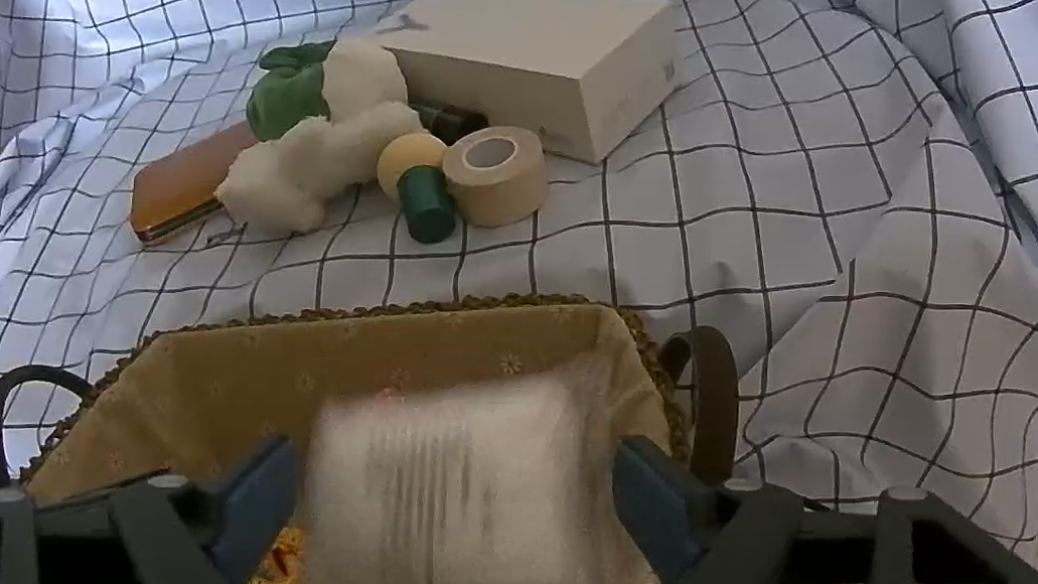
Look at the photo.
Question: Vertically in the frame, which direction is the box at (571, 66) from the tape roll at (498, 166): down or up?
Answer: up

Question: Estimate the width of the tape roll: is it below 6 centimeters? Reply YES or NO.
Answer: YES

